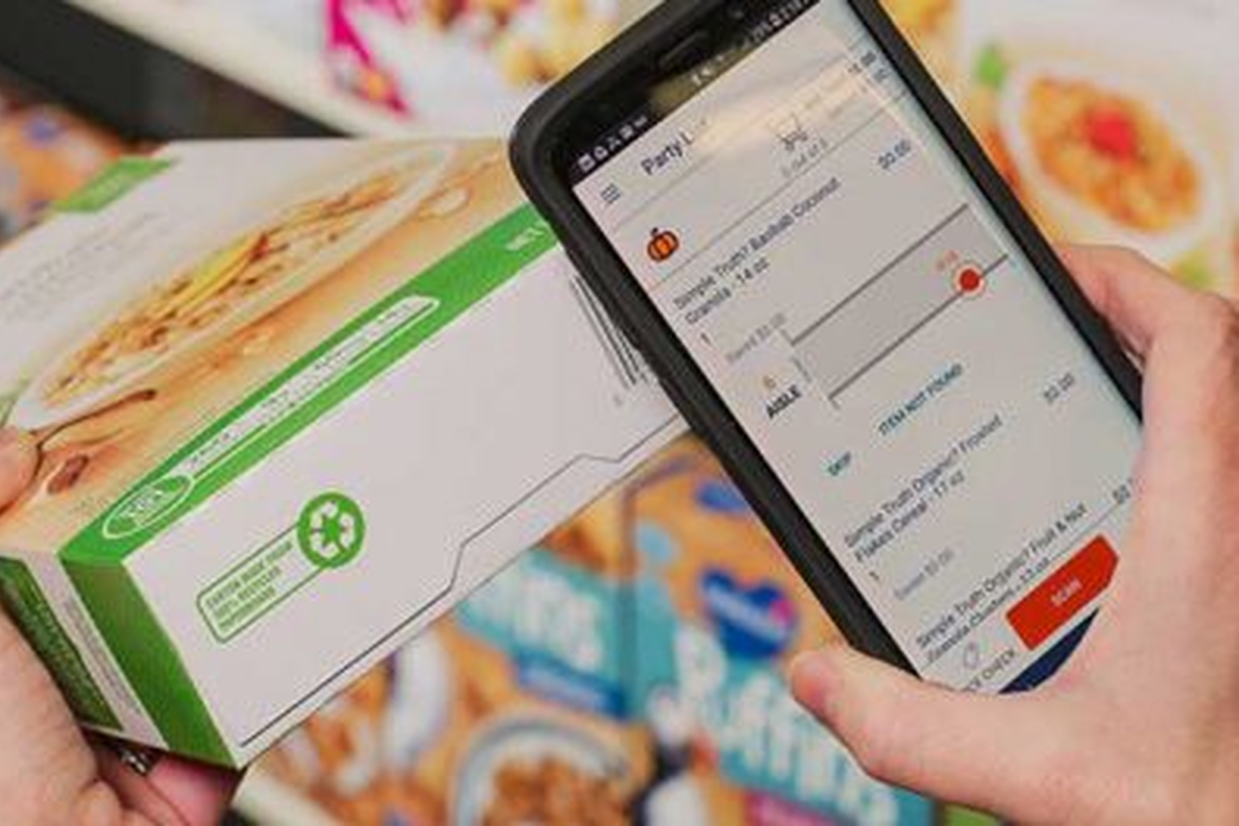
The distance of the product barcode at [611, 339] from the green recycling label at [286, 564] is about 10.2 cm.
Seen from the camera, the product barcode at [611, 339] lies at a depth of 101.9 cm.
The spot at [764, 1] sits 100.9 cm from the camera.
